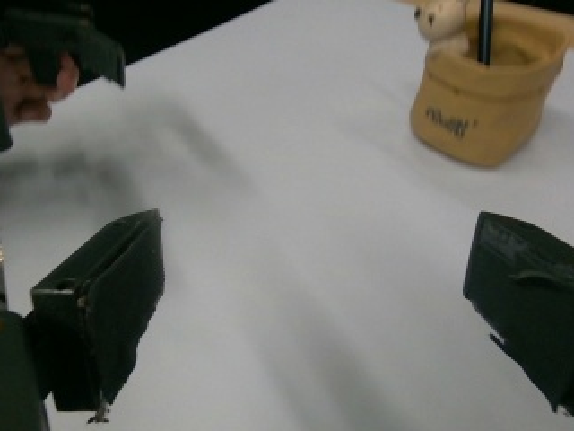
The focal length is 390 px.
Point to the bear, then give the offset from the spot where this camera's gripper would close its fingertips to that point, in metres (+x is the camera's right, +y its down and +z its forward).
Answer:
(443, 22), offset (0.087, -0.121, 0.119)

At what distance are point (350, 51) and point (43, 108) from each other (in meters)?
0.302

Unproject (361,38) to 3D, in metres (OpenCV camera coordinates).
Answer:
(0.083, -0.198, 0.437)

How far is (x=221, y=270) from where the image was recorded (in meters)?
0.257

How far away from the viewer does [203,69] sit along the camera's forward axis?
0.457m

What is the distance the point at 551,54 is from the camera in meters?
0.243

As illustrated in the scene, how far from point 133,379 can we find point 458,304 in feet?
0.607

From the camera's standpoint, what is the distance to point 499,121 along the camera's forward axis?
0.243 m

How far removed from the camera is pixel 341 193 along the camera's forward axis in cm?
28.5

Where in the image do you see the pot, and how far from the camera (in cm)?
(485,88), 23.3 cm

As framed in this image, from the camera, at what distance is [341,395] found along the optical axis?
193 mm

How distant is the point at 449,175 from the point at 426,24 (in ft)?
0.331

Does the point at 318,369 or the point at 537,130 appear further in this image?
the point at 537,130

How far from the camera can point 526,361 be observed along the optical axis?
0.251 feet

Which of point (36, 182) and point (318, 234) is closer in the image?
point (318, 234)

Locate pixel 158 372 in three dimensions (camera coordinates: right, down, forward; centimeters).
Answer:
(-7.2, 8.8, 21.7)

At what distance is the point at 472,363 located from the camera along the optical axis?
193mm

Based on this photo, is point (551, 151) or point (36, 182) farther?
point (36, 182)

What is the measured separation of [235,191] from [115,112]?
21.4 centimetres
